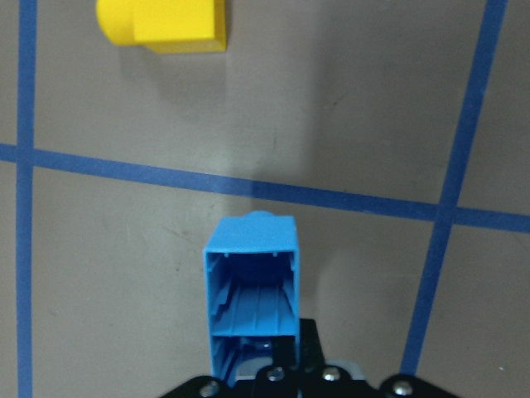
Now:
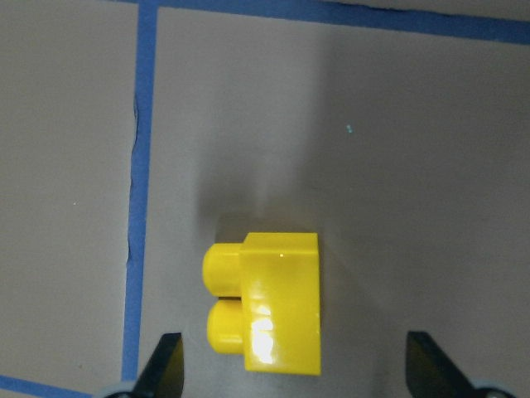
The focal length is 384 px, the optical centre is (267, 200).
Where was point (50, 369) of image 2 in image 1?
out of view
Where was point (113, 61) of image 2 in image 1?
out of view
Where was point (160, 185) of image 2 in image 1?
out of view
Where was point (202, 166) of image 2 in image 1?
out of view
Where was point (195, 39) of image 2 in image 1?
out of view
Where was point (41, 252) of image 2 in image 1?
out of view
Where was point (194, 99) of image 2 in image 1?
out of view
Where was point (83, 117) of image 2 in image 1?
out of view
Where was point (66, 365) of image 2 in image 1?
out of view
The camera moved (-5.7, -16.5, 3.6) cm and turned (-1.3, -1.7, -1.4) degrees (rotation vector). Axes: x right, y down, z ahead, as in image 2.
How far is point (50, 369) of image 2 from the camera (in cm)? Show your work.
In image 1: out of view, so can't triangulate
Depth ≈ 22.4 cm
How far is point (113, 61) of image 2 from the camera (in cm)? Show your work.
In image 1: out of view, so can't triangulate
Depth ≈ 18.6 cm
